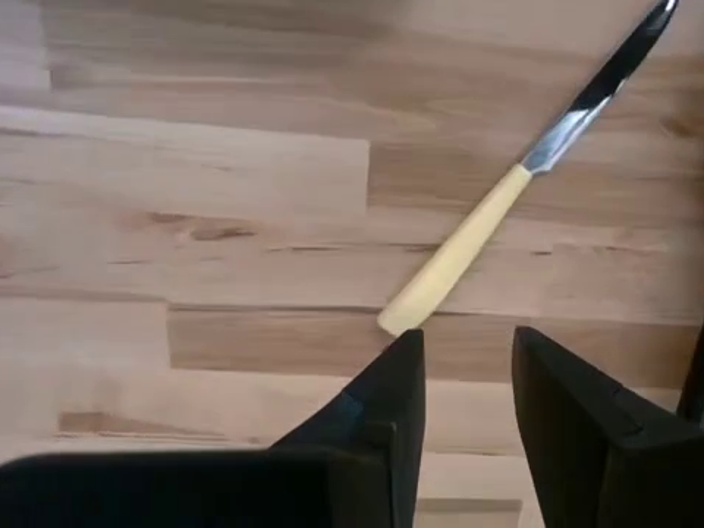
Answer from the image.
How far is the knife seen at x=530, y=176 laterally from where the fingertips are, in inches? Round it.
For the knife seen at x=530, y=176: 2 in right.
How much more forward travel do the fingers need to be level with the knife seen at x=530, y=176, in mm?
That'd be 147 mm.
